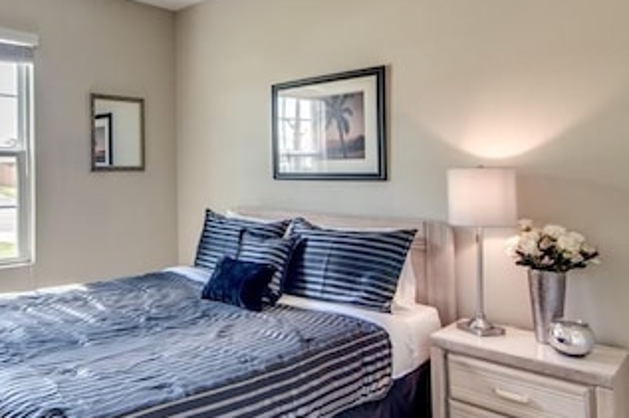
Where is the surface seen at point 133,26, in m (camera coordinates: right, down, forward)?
(-1.42, -1.42, 4.10)

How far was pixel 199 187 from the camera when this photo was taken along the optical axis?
4.31 meters

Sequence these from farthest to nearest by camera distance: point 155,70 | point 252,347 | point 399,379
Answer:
point 155,70, point 399,379, point 252,347

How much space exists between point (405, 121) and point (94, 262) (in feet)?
7.80

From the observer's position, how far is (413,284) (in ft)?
9.87

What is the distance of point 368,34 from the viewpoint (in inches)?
131

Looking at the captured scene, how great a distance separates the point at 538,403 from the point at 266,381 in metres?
1.10

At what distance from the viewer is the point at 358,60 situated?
3.37 meters

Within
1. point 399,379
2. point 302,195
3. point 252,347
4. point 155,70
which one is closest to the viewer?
point 252,347

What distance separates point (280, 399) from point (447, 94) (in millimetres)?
1874

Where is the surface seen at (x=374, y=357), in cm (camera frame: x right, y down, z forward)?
(23, 63, 239)

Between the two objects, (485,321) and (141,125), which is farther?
(141,125)

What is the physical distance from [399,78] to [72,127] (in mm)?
2221

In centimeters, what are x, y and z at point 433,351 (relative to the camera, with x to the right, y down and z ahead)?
(49, 63, 256)

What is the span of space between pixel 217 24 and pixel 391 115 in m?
1.70

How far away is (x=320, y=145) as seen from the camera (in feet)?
11.6

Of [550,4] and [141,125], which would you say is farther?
[141,125]

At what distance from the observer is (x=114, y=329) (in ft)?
7.06

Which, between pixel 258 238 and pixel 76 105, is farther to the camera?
pixel 76 105

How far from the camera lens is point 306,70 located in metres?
3.60

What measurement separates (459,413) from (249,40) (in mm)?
2733

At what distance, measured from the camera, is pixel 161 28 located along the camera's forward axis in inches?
170

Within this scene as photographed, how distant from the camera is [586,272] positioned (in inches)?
104
